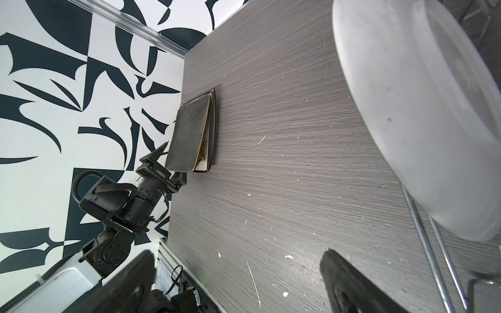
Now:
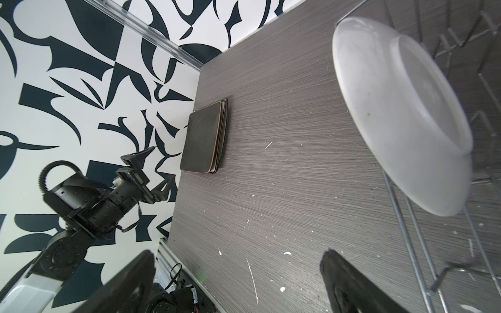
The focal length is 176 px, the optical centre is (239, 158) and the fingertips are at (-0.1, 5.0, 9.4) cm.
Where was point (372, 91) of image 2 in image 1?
[391, 82]
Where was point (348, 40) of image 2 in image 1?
[351, 10]
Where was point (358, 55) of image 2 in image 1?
[365, 28]
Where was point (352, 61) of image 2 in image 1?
[356, 37]
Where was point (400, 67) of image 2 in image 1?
[428, 40]
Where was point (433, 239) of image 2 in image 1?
[454, 245]
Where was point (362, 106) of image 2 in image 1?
[378, 107]
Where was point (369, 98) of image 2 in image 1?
[388, 95]
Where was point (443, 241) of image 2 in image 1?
[467, 247]
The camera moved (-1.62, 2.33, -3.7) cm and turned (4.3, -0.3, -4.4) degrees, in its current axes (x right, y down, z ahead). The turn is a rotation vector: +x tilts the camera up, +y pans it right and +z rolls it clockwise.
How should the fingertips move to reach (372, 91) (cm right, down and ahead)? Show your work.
Same point in image 1: (391, 82)
Lens distortion: small
Without the rotation = (391, 82) rotated by (-4.3, 0.3, 4.4) degrees = (393, 108)
Disparity in x = 393 − 372 = 21 px
Pixels from centre = 393 − 239 = 154 px
Depth = (focal length × move right − pixels from centre × move ahead) / disparity = (176 × (-1.62) − 154 × (-3.7)) / 21 = (-285.12 − (-569.8)) / 21 = 284.68 / 21 = 13.6 cm
Right of the camera ≈ 10.4 cm
Down from the camera ≈ -4.9 cm
Offset = (right, down, depth) − fingertips = (10.4, -4.9, 13.6) − (-0.1, 5.0, 9.4) = (10.5, -9.9, 4.2) cm
Would the fingertips close on that exact spot? no
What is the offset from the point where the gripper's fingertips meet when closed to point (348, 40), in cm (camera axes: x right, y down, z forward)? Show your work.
Same point in image 1: (351, 10)
Lens distortion: small
Without the rotation = (351, 10) rotated by (-4.3, 0.3, 4.4) degrees = (356, 39)
Disparity in x = 356 − 348 = 8 px, too small to triangulate
Depth ≈ 14.5 cm
Right of the camera ≈ 9.1 cm
Down from the camera ≈ -9.2 cm
Offset = (right, down, depth) − fingertips = (9.1, -9.2, 14.5) − (-0.1, 5.0, 9.4) = (9.2, -14.2, 5.1) cm
Would the fingertips close on that exact spot? no
